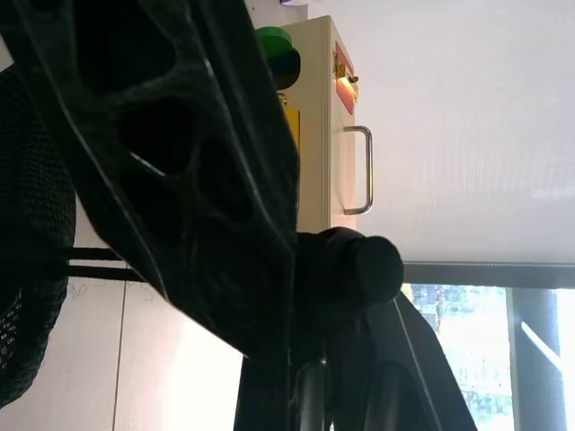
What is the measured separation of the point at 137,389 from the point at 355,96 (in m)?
0.37

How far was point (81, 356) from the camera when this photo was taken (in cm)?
23.7

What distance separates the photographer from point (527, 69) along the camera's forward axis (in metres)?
0.65

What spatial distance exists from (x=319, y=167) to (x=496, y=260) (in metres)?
0.74

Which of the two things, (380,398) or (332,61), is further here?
(332,61)

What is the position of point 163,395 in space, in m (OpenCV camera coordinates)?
(-0.108, 0.160, 0.312)

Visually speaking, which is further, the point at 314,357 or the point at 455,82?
the point at 455,82

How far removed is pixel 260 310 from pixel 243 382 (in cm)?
1.3

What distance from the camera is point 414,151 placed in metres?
0.76

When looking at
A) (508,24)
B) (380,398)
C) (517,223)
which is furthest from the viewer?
(517,223)

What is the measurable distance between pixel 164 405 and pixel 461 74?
28.37 inches

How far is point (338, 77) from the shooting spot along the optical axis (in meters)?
0.36

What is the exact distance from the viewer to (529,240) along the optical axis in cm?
82.6

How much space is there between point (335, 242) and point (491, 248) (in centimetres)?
93.0

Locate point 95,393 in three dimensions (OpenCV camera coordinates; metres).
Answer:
(-0.134, 0.126, 0.248)

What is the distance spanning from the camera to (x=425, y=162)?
77.0 centimetres

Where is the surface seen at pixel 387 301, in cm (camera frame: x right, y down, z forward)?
(1.8, 1.5, 6.2)

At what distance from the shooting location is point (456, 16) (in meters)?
0.65

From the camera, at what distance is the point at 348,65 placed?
0.38 meters

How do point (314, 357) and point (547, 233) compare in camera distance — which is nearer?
point (314, 357)

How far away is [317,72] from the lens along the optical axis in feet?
1.14

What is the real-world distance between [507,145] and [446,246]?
0.27 m

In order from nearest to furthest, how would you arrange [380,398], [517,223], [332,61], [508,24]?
1. [380,398]
2. [332,61]
3. [508,24]
4. [517,223]
